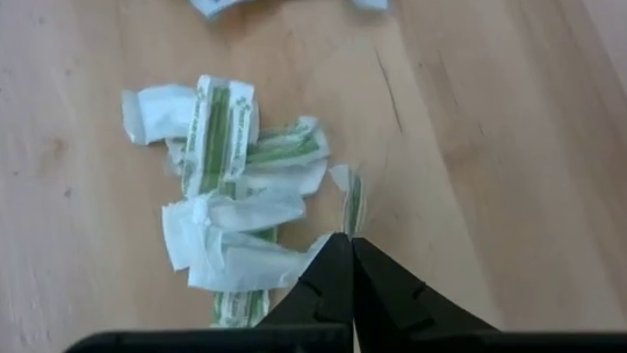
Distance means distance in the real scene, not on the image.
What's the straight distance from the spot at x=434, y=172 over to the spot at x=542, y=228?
Roughly 4.5 cm in a straight line.

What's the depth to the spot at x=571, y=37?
Estimated at 14.6 cm.

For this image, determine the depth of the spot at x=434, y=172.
I'd estimate 14.1 cm.

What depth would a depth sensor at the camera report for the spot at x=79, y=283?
Around 14.2 cm.

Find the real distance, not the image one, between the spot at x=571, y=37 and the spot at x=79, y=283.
Roughly 21.2 cm in a straight line.

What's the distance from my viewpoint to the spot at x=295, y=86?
Approximately 14.8 cm.

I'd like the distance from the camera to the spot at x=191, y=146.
It's about 13.8 cm away.

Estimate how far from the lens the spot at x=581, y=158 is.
Around 13.9 cm.

